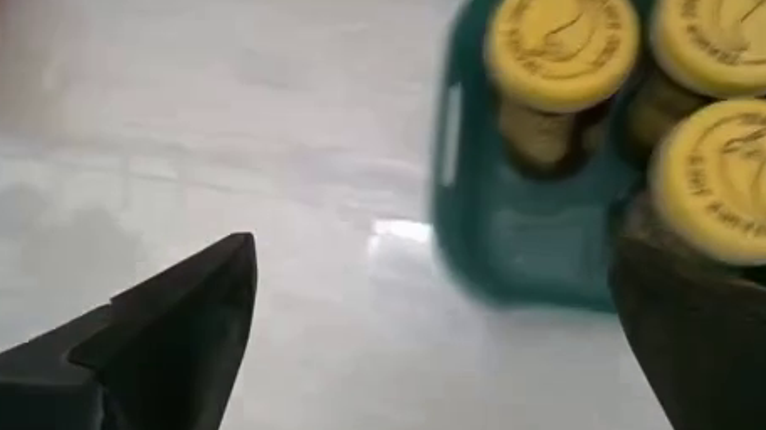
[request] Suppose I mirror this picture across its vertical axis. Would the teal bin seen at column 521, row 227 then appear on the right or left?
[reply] left
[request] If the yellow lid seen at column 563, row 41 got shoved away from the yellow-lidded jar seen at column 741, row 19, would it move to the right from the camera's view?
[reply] no
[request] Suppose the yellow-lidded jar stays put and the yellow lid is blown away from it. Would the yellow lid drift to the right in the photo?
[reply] no
